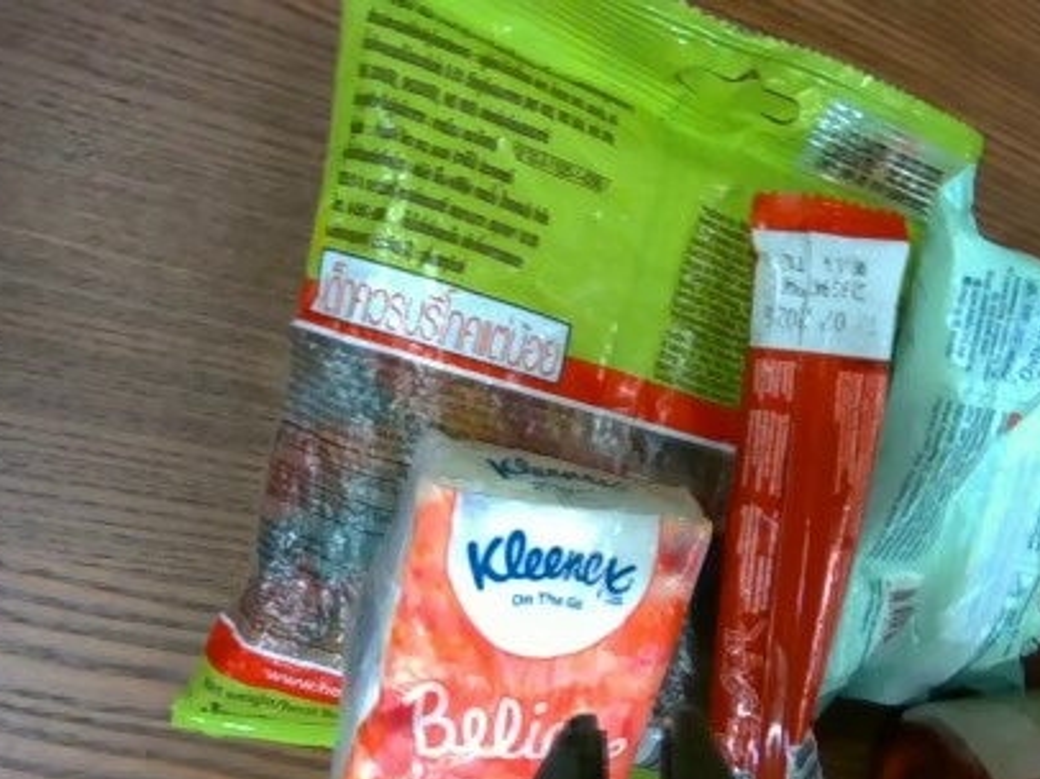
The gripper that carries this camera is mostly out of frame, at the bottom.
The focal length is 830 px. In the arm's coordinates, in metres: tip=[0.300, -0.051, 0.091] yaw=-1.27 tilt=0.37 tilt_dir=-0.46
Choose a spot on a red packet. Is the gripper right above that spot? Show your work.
Red packet: at (833, 244)
Spot straight below the gripper: (562, 613)
Error right in the image ≈ 0.062 m
Error up in the image ≈ 0.064 m
Image right, in the arm's axes = (cos(yaw), sin(yaw)) = (cos(-1.27), sin(-1.27)) = (0.296, -0.955)
Image up, in the arm's axes = (-sin(yaw), cos(yaw)) = (0.955, 0.296)
Move = error right × image right + error up × image up = 0.062 × (0.296, -0.955) + 0.064 × (0.955, 0.296) = (0.079, -0.040) m
Goal = tip + move = (0.300, -0.051) + (0.079, -0.040) = (0.379, -0.091) m
Length of the move = √(0.079² + (-0.040)²) = 0.089 m
Lined up (within 0.02 m)? 0.089 ≥ 0.02, so no
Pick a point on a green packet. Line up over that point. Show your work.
Green packet: at (1028, 357)
Spot straight below the gripper: (562, 613)
Error right in the image ≈ 0.105 m
Error up in the image ≈ 0.041 m
Image right, in the arm's axes = (cos(yaw), sin(yaw)) = (cos(-1.27), sin(-1.27)) = (0.296, -0.955)
Image up, in the arm's axes = (-sin(yaw), cos(yaw)) = (0.955, 0.296)
Move = error right × image right + error up × image up = 0.105 × (0.296, -0.955) + 0.041 × (0.955, 0.296) = (0.070, -0.088) m
Goal = tip + move = (0.300, -0.051) + (0.070, -0.088) = (0.370, -0.139) m
Length of the move = √(0.070² + (-0.088)²) = 0.112 m
Already lined up (within 0.02 m)? 0.112 ≥ 0.02, so no
